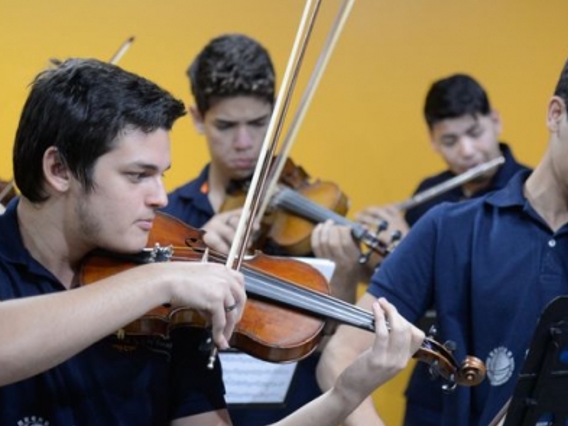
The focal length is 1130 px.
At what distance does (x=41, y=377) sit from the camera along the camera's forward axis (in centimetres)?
163

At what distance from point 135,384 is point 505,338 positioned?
770 millimetres

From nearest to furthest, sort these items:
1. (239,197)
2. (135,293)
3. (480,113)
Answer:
(135,293), (239,197), (480,113)

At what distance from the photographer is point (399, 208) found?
3.39 meters

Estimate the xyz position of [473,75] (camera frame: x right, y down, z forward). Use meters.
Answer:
(0.68, -0.49, 4.03)

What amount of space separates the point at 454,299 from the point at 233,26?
1.88 m

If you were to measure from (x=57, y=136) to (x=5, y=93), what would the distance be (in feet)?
6.73

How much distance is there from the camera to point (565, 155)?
85.8 inches

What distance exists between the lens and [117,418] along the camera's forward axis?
166cm

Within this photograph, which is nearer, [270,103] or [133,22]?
[270,103]

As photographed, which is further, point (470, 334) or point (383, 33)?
point (383, 33)

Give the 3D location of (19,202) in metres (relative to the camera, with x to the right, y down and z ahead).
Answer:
(-0.41, -0.02, 1.74)

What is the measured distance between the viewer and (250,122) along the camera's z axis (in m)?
2.77

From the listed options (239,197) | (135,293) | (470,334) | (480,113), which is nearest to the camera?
(135,293)

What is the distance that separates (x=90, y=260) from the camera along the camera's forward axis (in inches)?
68.1

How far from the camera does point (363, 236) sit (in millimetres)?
2927

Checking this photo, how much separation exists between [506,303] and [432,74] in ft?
6.50

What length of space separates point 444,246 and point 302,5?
6.07 feet

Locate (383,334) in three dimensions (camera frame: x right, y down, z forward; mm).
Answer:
(147, 179, 1658)

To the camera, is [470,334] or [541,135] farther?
[541,135]

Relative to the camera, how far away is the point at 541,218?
2201 millimetres

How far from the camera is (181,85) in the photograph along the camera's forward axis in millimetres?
3720

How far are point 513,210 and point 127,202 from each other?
91cm
